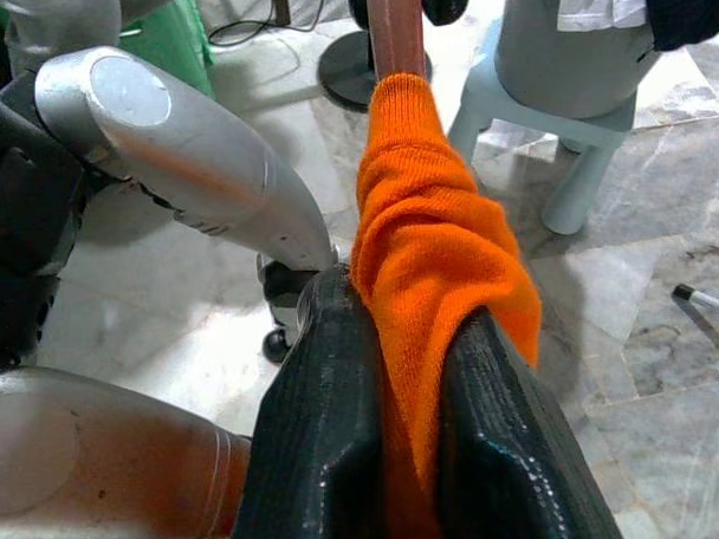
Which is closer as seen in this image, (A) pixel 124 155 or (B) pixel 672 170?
(A) pixel 124 155

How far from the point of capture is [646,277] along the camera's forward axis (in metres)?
0.966

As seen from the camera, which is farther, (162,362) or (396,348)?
(162,362)

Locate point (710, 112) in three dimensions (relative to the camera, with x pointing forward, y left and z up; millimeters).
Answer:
(1187, -864, 387)

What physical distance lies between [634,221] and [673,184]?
15.2cm

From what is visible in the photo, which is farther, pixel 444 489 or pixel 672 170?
pixel 672 170

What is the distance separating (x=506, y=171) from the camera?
1092 millimetres

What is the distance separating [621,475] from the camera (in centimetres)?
80.1

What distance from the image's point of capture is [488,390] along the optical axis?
0.196ft

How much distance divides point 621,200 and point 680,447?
510mm

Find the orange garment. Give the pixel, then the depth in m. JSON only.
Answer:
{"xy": [435, 283], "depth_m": 0.072}

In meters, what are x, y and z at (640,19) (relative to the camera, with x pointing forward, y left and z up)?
(0.550, -0.322, 0.287)

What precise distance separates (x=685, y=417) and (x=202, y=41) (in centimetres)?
137.5

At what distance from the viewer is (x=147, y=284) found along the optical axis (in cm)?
97.6

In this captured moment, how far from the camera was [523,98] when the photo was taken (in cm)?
79.7

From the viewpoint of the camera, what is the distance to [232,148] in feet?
1.140

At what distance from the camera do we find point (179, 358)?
2.959 ft

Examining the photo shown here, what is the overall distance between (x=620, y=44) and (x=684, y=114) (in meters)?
0.744
